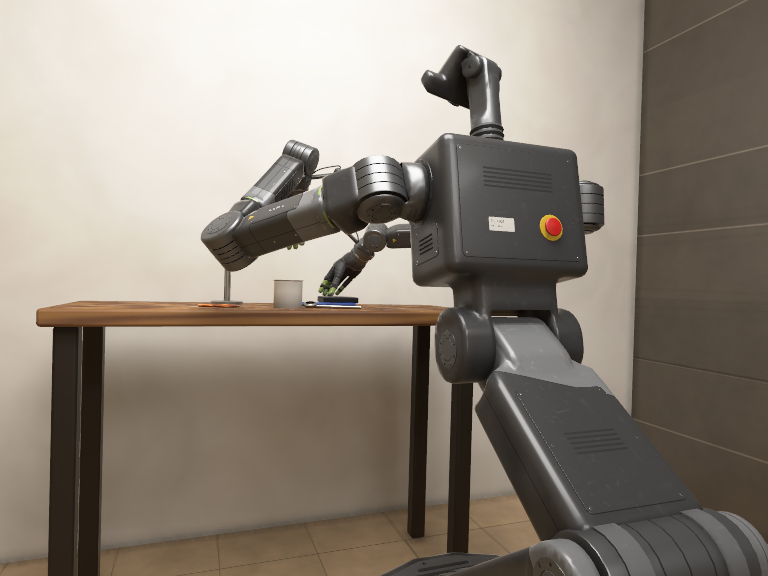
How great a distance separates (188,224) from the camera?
5.522ft

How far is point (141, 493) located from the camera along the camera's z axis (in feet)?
5.41

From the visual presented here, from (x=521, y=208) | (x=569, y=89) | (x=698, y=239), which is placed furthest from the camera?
(x=569, y=89)

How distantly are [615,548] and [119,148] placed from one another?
66.29 inches

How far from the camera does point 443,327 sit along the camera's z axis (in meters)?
0.89

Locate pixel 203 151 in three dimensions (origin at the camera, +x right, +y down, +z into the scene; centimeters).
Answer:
(-60.3, -45.6, 169.5)

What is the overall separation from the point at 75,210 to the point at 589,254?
198.5cm

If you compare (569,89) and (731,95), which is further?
(569,89)

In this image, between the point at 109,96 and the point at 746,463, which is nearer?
the point at 109,96

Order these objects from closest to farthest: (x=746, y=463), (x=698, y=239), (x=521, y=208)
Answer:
(x=521, y=208), (x=746, y=463), (x=698, y=239)

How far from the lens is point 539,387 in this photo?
0.77 metres

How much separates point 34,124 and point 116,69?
296 mm

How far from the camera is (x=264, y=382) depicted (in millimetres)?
1777

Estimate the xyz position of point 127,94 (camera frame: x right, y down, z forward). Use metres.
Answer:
(-0.816, -0.616, 1.615)

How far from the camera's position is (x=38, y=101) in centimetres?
153.4

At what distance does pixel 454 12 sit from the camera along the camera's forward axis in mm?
1999

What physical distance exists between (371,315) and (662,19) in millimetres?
1992

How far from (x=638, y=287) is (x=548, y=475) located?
76.54 inches

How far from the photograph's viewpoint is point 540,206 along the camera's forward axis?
89.6 centimetres

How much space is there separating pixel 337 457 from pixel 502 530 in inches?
25.42

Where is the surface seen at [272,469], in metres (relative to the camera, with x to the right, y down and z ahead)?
(-0.394, 0.641, 1.792)

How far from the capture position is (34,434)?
154.6 centimetres

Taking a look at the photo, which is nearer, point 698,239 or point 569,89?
point 698,239
